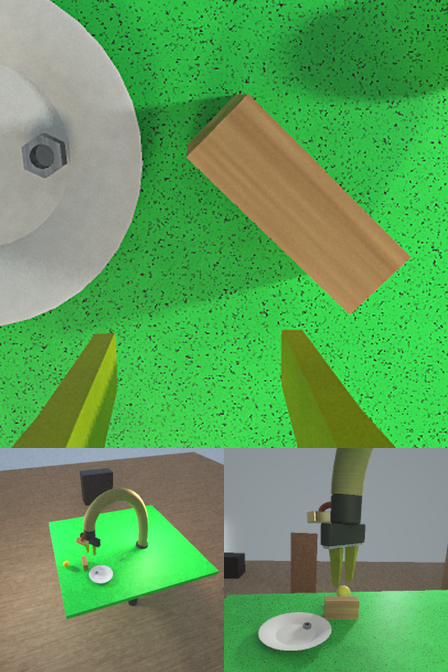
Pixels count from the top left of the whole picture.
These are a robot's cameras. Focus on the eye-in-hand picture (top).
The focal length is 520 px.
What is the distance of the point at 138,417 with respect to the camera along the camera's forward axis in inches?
10.08

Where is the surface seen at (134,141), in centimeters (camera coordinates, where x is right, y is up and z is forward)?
(-3.6, 3.4, 20.9)

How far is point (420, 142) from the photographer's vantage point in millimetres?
233

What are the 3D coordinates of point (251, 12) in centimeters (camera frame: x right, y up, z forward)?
(1.2, 9.0, 21.4)

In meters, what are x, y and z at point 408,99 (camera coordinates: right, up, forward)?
(0.081, 0.055, 0.228)

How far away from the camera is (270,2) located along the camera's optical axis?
0.701 feet

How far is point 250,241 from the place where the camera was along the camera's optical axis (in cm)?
23.8

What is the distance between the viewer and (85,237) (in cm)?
22.0

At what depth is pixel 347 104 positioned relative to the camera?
0.226 metres

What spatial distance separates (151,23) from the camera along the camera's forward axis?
0.212 metres

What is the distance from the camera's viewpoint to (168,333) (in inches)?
9.71

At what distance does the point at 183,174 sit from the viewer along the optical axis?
229mm
